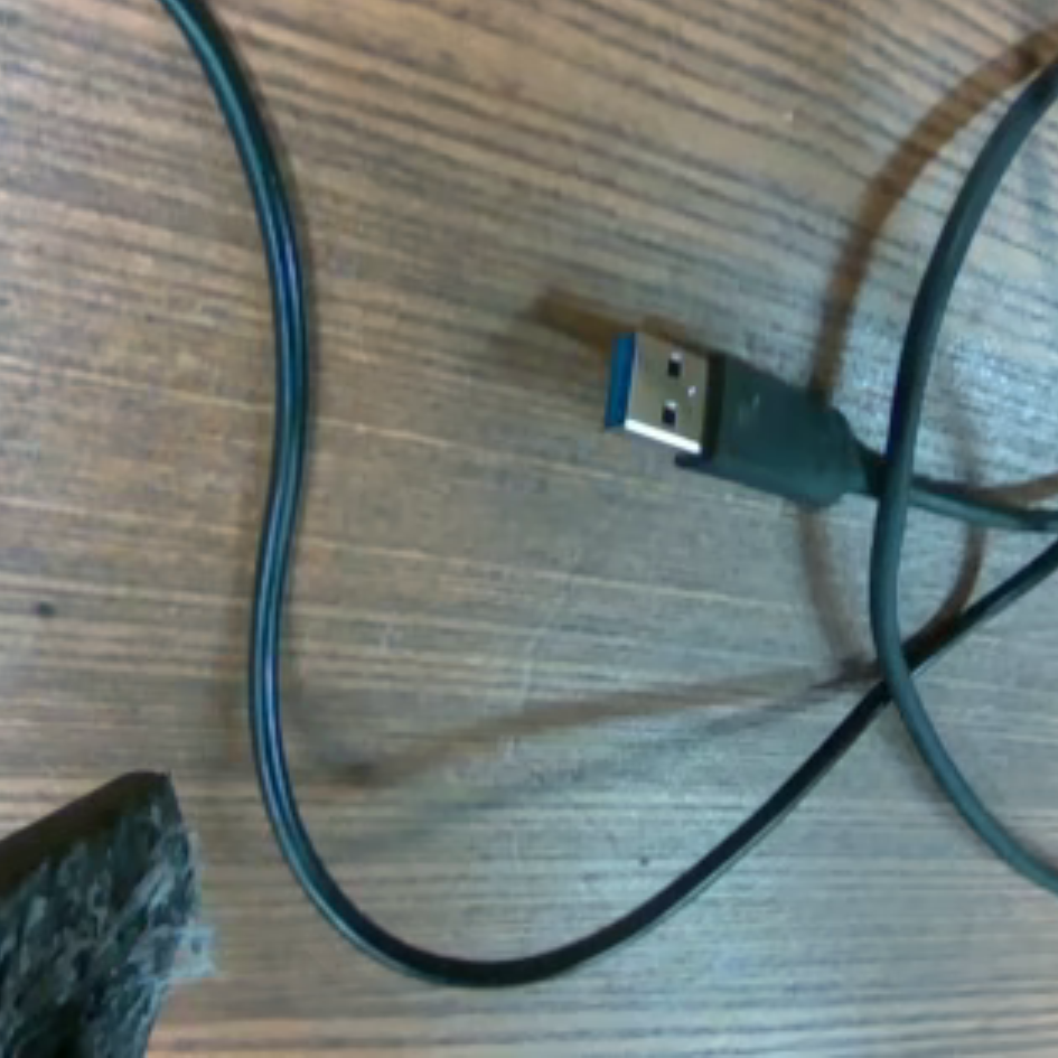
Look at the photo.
Depth estimate for the USB plug at 757,434, please. Answer in a sentence. Answer: That's 14.0 cm.
For a two-finger grasp, how wide is the USB plug at 757,434? Tell me briefly. Answer: The USB plug at 757,434: about 1.4 cm.
